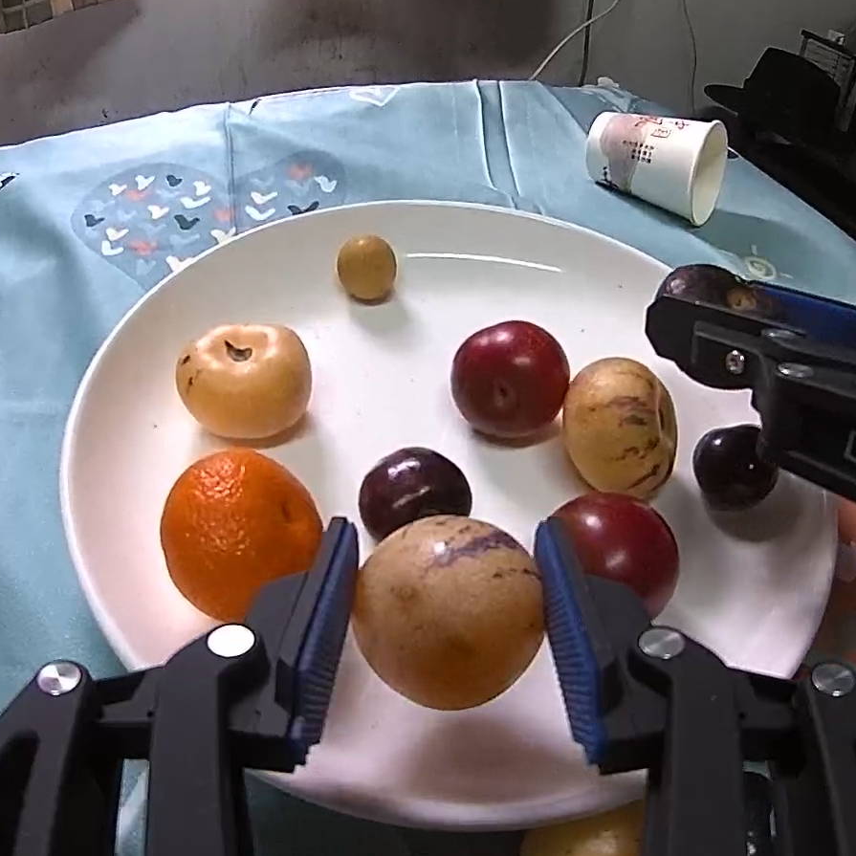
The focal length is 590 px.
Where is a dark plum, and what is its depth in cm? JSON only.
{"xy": [414, 484], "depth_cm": 15.9}
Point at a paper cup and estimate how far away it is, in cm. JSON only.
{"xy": [669, 164], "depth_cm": 32.8}
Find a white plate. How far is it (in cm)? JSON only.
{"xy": [499, 764], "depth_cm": 11.8}
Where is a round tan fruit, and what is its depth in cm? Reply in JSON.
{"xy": [244, 381], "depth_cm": 17.6}
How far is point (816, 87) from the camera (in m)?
0.847
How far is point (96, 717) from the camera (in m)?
0.061
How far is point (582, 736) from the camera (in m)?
0.068
